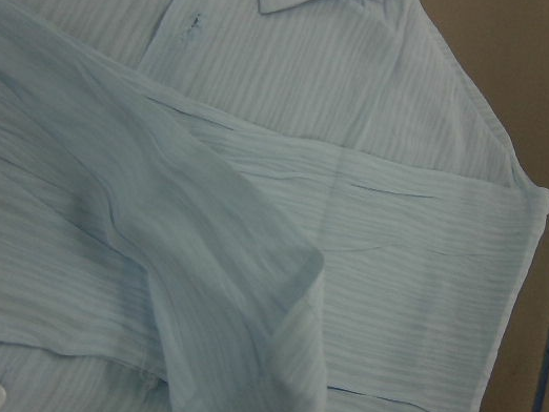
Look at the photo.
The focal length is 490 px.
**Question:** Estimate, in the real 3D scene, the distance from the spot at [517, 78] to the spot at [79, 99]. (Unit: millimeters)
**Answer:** 307 millimetres

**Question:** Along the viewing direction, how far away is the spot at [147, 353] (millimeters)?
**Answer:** 223 millimetres

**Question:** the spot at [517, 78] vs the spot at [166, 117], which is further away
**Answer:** The spot at [517, 78]

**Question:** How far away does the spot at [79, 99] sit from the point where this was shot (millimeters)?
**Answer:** 216 millimetres

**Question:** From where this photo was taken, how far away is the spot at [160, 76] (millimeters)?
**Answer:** 237 millimetres

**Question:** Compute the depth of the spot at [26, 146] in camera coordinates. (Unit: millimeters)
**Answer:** 208 millimetres

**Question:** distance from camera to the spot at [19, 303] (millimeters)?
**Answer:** 202 millimetres

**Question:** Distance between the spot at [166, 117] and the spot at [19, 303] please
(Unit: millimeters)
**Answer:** 101 millimetres

